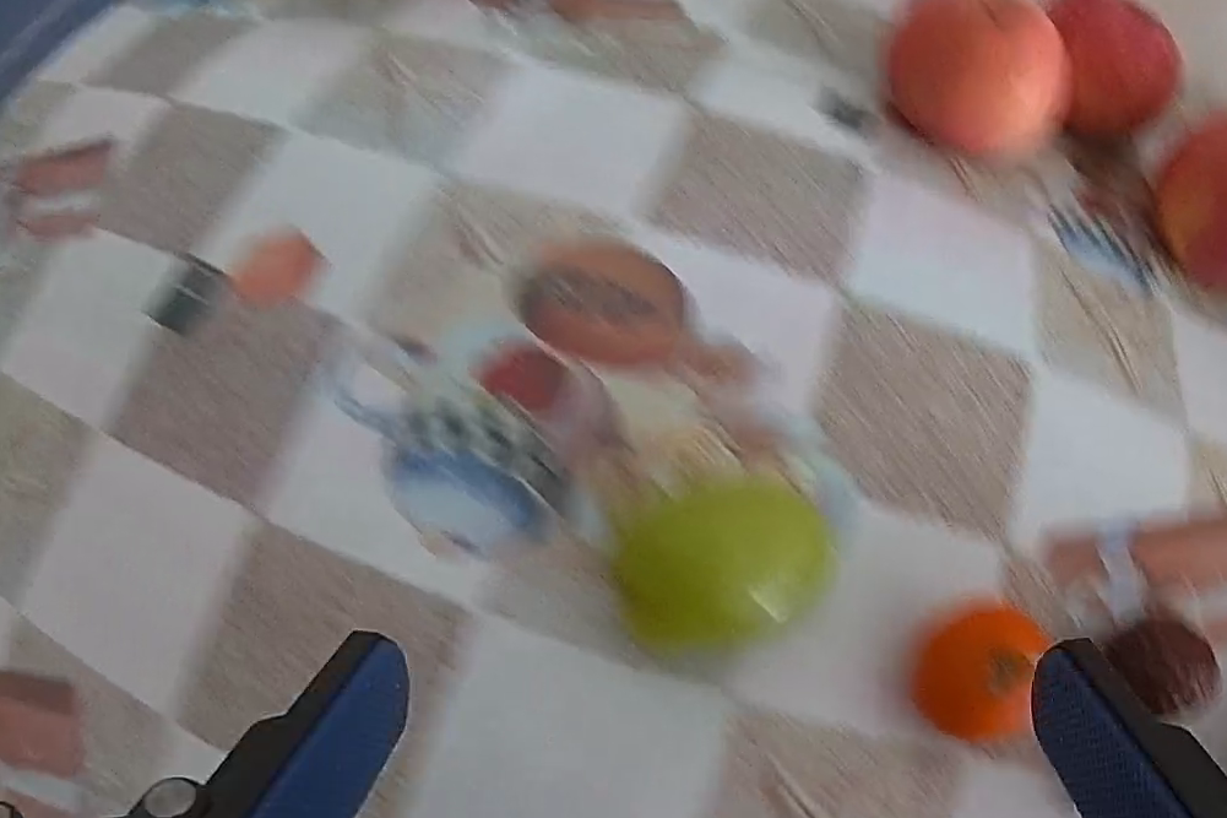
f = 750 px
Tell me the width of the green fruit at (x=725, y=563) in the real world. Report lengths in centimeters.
The green fruit at (x=725, y=563): about 4.7 centimeters.

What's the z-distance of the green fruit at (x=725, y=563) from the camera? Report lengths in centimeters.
15.1 centimeters or so.

